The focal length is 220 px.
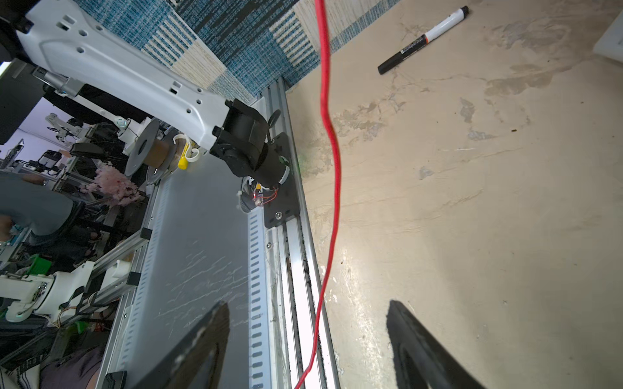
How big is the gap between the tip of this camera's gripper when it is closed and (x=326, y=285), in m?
0.209

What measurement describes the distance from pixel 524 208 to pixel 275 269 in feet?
1.014

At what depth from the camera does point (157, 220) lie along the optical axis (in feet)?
2.121

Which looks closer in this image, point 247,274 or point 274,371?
point 274,371

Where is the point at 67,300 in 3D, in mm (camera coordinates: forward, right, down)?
(642, -708, 301)

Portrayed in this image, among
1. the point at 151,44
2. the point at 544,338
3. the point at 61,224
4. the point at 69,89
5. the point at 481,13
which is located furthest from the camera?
the point at 61,224

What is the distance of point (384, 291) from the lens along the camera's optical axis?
250 millimetres

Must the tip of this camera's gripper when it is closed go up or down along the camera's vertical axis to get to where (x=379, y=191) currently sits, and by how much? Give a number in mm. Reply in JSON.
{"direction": "up", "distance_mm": 51}

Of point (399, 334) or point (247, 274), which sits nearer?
point (399, 334)

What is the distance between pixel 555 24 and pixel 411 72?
162 mm

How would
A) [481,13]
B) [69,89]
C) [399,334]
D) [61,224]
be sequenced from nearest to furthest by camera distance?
[399,334] < [69,89] < [481,13] < [61,224]

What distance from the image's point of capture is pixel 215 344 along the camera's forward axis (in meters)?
0.082

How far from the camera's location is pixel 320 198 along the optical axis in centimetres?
35.7

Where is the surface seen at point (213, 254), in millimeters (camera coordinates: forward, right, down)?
(442, -191, 119)

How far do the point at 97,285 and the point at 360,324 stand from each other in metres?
0.845

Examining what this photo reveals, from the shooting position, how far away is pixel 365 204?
30.9 cm

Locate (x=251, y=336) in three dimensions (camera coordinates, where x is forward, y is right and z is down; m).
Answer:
(0.318, -0.082, 0.197)

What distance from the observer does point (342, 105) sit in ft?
1.384

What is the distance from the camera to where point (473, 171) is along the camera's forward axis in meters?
0.251

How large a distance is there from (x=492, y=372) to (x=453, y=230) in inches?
4.58

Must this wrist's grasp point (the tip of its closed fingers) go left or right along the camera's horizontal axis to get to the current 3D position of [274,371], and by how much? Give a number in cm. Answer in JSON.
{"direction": "left", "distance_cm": 4.2}

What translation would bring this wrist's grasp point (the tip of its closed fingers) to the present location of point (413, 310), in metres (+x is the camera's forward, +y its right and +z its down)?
(0.134, 0.111, 0.065)

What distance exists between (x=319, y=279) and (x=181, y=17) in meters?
0.584

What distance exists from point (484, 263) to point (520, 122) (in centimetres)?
15.7

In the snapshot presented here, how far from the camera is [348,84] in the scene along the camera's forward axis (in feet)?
1.439

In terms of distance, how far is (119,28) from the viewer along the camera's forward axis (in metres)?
0.474

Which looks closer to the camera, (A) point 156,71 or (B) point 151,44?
(A) point 156,71
